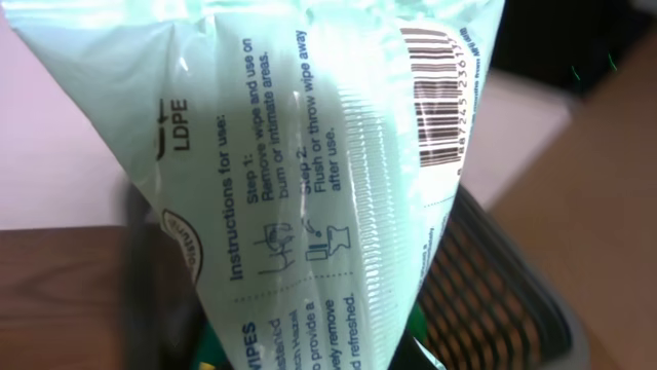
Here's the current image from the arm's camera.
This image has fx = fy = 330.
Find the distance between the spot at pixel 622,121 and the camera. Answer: The depth is 75.2 centimeters.
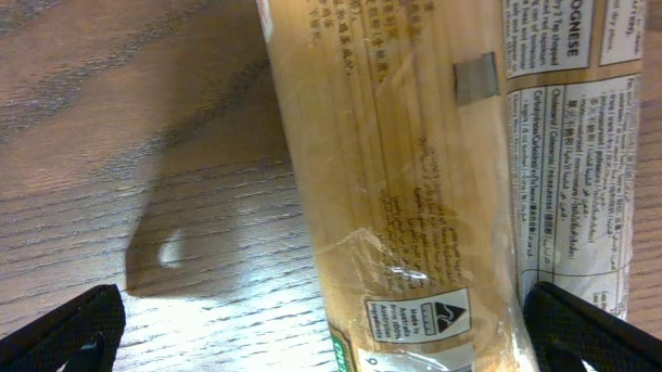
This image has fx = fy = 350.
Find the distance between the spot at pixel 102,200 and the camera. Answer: The depth is 9.9 centimeters.
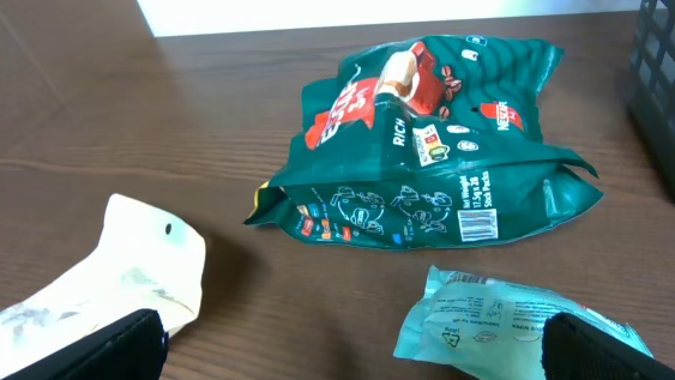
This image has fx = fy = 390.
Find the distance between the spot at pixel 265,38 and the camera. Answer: The depth is 61.4 centimeters.
